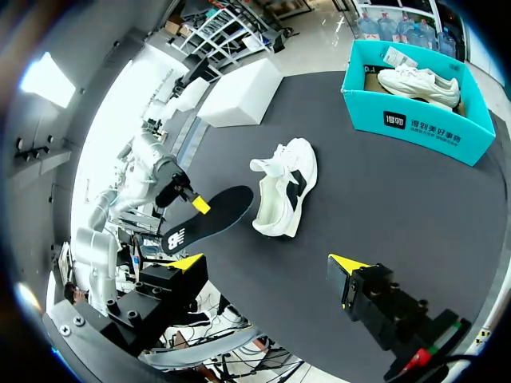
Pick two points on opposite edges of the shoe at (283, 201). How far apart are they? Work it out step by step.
Physical size: about 24.0 cm
Opposite edges: (283, 145), (283, 234)
Size in pixels = 234 - 145 = 89 px
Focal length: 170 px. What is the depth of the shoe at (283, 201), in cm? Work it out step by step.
Distance = focal length * physical size / size in pixels = 170 * 24.0 / 89 = 45.8 cm
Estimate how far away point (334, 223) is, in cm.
39.1
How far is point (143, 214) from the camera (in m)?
1.805
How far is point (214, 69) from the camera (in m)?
2.739
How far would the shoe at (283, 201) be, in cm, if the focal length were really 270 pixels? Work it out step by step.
Distance = focal length * physical size / size in pixels = 270 * 24.0 / 89 = 72.8 cm
